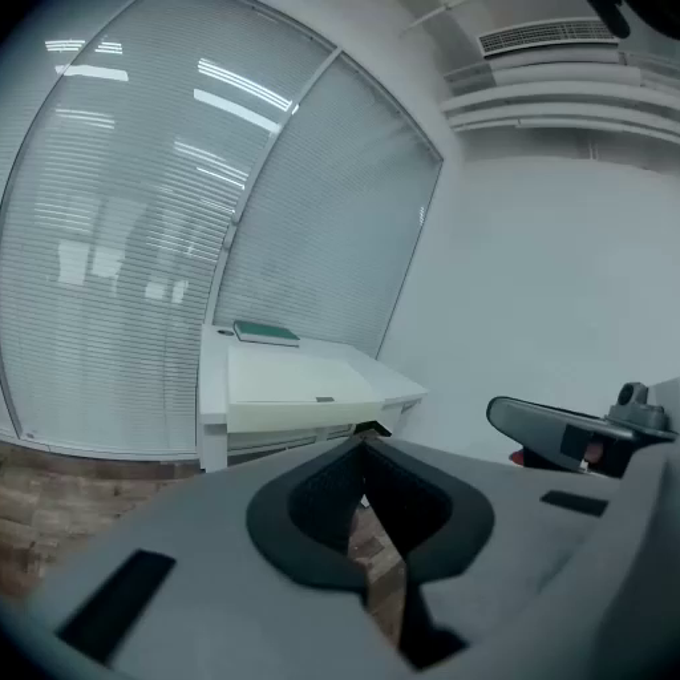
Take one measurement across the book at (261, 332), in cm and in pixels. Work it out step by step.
Real size ≈ 26.4 cm
Opposite edges: (233, 329), (297, 336)
Apparent size = √((297 − 233)² + (336 − 329)²) = 64 px
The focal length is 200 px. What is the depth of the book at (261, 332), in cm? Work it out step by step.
Distance from the camera = focal length × real size ÷ apparent size = 200 × 26.4 ÷ 64 = 82.5 cm
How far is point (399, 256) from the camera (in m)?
1.310
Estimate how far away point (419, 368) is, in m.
1.272
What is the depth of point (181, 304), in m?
0.636
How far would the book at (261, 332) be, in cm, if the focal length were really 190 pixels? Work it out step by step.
Distance from the camera = focal length × real size ÷ apparent size = 190 × 26.4 ÷ 64 = 78.4 cm
